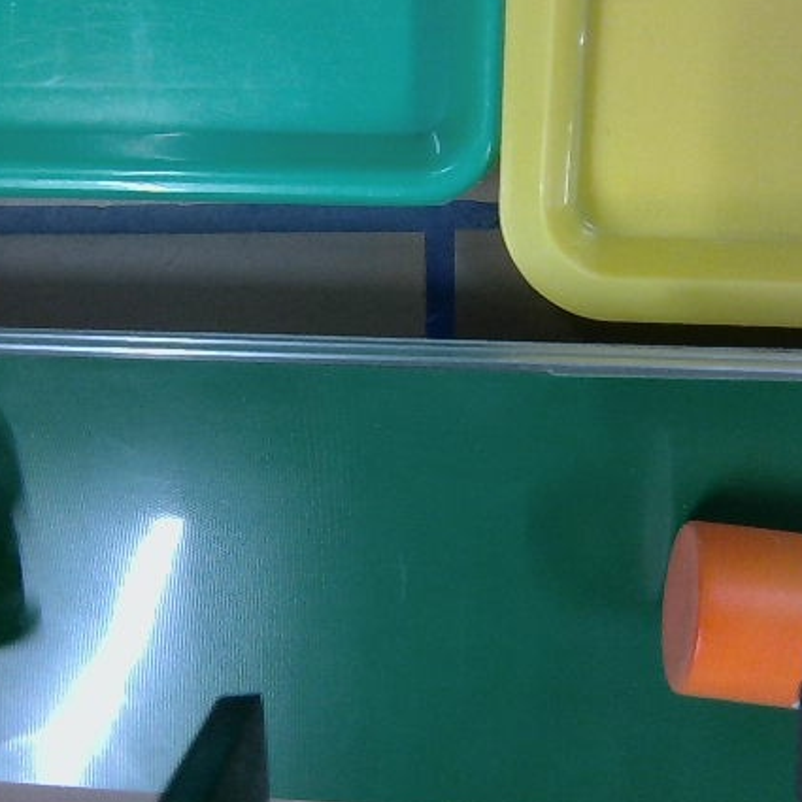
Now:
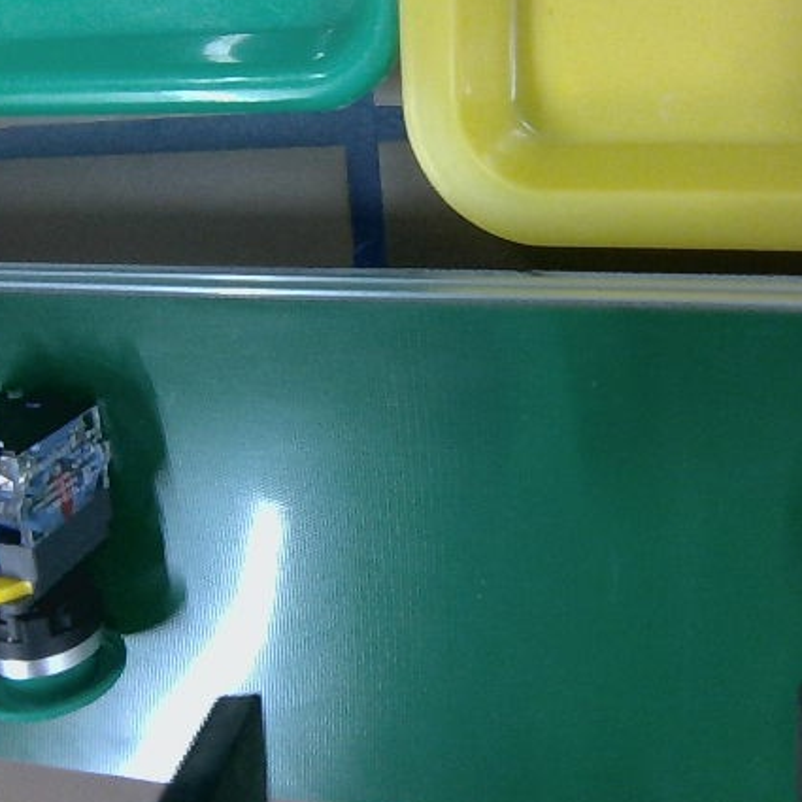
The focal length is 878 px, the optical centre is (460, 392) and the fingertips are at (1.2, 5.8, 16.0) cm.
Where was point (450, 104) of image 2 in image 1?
[537, 203]
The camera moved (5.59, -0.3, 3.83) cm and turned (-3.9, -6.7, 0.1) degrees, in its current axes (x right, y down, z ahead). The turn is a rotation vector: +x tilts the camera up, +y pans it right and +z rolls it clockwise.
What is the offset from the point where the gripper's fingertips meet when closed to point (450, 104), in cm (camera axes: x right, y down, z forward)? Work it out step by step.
In image 1: (537, 203)
Lens distortion: small
With the camera's turn undone = (537, 203) rotated by (3.9, 6.7, -0.1) degrees = (644, 135)
Parallax in x = 644 - 450 = 194 px
Pixels from centre = 644 - 460 = 184 px
Depth = (focal length * move right - pixels from centre * move ahead) / parallax = (878 * 5.59 - 184 * 3.83) / 194 = (4908.02 - 704.72) / 194 = 4203.3 / 194 = 21.7 cm
Right of the camera = (x - centre x) * depth / focal length = (450 - 460) * 21.7 / 878 = -0.2 cm
Down from the camera = (y - centre y) * depth / focal length = (104 - 392) * 21.7 / 878 = -7.1 cm
Offset = (right, down, depth) - fingertips = (-0.2, -7.1, 21.7) - (1.2, 5.8, 16.0) = (-1.4, -12.9, 5.7) cm
Between the fingers? no
